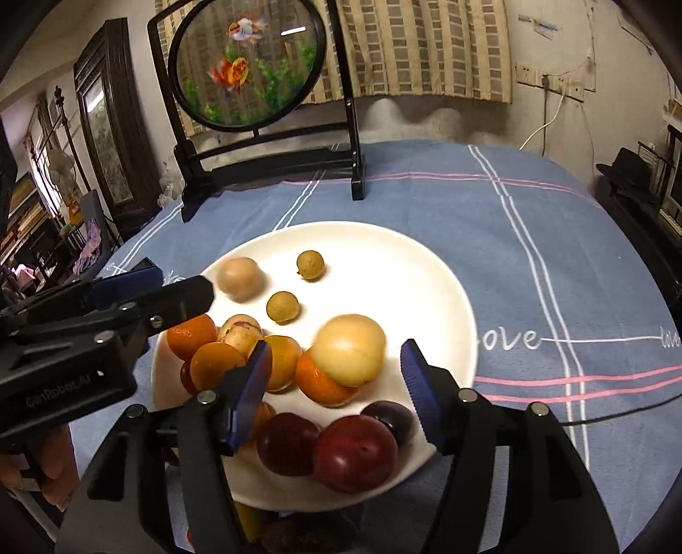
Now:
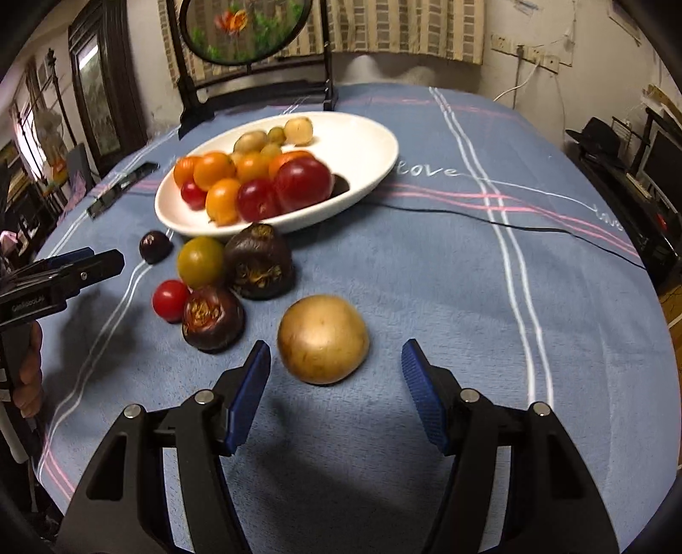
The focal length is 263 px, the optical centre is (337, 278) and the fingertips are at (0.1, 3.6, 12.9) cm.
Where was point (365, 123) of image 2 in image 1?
[418, 253]
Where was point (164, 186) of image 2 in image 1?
[159, 352]
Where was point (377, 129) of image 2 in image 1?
[436, 265]
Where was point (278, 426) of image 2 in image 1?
out of view
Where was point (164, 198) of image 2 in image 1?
[159, 370]
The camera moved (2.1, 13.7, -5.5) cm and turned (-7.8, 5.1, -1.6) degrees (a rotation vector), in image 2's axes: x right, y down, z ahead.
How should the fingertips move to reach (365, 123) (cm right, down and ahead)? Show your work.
In image 1: (418, 253)
Lens distortion: too large to triangulate
Depth by eye ≈ 27.2 cm
Right of the camera ≈ 3.3 cm
Down from the camera ≈ -18.4 cm
From the fingertips = (right, down, depth) - fingertips = (3.3, -18.4, 27.2) - (0.1, 3.6, 12.9) = (3.2, -22.0, 14.3) cm
Would the fingertips close on that exact spot? no
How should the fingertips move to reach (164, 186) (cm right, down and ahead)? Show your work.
In image 1: (159, 352)
Lens distortion: too large to triangulate
Depth by eye ≈ 22.9 cm
Right of the camera ≈ -19.0 cm
Down from the camera ≈ -10.1 cm
From the fingertips = (right, down, depth) - fingertips = (-19.0, -10.1, 22.9) - (0.1, 3.6, 12.9) = (-19.1, -13.7, 10.0) cm
Would the fingertips close on that exact spot? no
